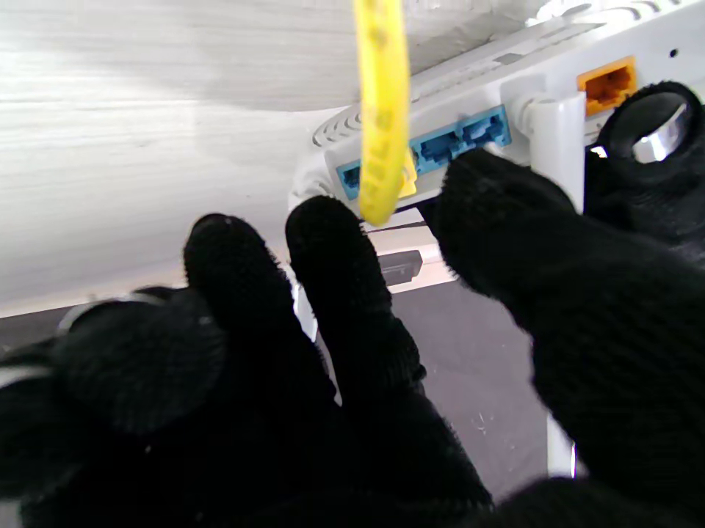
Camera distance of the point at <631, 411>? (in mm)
53
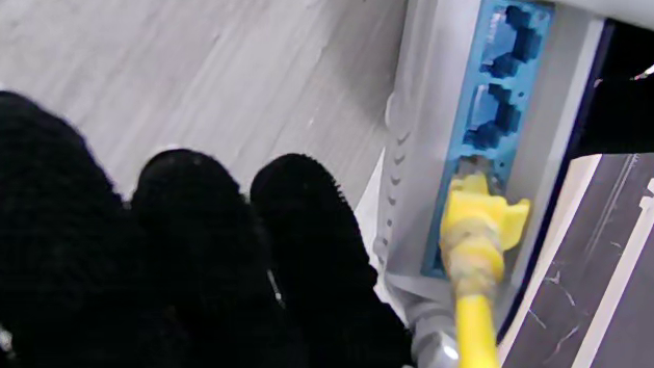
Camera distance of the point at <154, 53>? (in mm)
131
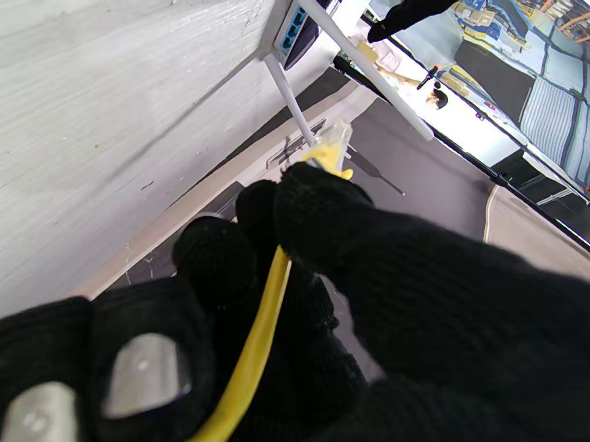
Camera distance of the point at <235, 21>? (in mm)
289
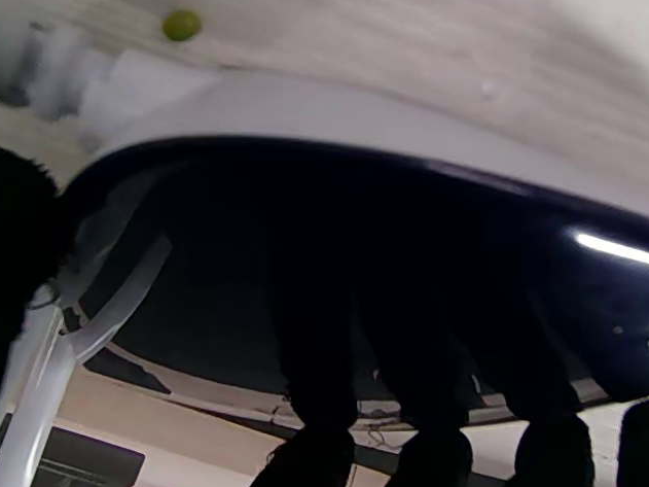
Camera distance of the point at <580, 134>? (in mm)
81
